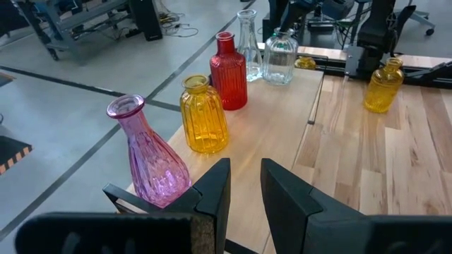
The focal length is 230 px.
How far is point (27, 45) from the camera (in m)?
3.860
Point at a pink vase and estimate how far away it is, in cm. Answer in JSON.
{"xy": [160, 177], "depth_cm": 25.1}
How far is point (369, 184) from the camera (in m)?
0.439
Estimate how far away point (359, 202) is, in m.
0.415
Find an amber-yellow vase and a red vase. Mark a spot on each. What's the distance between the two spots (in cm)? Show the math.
Amber-yellow vase: pixel (201, 108), depth: about 29.7 cm
Red vase: pixel (228, 63), depth: about 35.7 cm
Offset across the image: about 8.4 cm
Depth offset = 35.7 - 29.7 = 6.0 cm
Total distance = sqrt(offset across the image^2 + depth offset^2) = sqrt(8.4^2 + 6.0^2) = 10.3 cm
